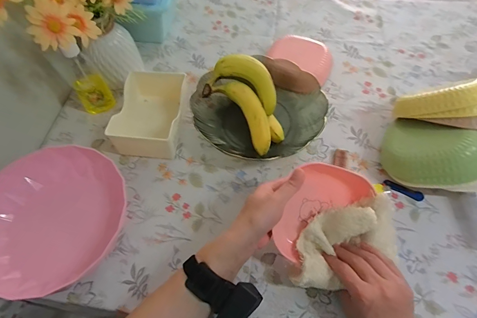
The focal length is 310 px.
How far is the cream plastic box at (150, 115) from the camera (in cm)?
59.2
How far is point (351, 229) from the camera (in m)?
0.396
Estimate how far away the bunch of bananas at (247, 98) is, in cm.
56.0
